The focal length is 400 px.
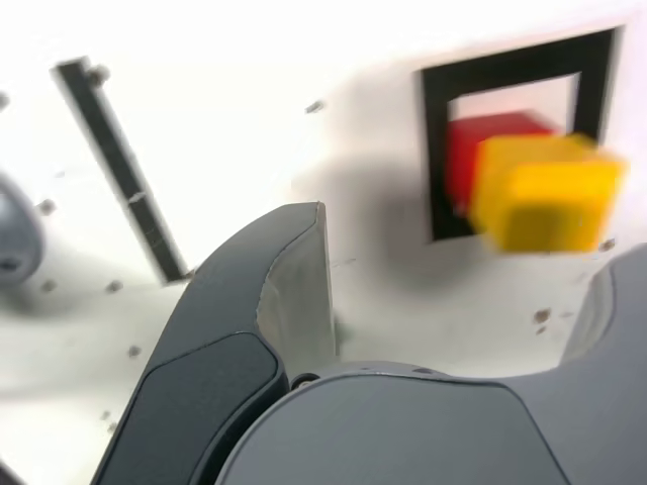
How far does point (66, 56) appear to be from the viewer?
208 millimetres

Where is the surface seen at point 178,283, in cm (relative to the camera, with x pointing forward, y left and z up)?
(28.5, 10.3, -2.9)

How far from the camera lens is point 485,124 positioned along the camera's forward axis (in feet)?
0.662

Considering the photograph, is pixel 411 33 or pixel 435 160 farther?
pixel 435 160

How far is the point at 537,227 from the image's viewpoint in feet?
0.490

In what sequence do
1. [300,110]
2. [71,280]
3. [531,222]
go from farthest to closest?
[71,280] > [300,110] > [531,222]

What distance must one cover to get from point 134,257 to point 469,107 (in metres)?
0.234

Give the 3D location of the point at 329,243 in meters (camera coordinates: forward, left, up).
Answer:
(0.261, -0.006, 0.000)

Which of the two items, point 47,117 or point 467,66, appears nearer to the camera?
point 467,66

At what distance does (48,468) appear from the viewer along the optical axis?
0.429m

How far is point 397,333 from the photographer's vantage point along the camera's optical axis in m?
0.300

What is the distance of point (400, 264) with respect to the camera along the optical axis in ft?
0.874

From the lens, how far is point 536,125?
0.190 meters

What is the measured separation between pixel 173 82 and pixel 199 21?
0.035m

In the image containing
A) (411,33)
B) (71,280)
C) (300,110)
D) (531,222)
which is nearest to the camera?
(531,222)

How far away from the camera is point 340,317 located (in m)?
0.294

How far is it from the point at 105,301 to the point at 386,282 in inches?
8.30

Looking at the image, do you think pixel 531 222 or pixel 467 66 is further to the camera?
pixel 467 66

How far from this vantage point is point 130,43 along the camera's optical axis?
20.4cm

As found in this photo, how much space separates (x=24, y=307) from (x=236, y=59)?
0.843 feet

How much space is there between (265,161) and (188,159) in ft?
0.152

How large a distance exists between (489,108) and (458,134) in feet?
0.083

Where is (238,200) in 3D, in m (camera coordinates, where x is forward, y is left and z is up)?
(0.248, 0.052, 0.027)
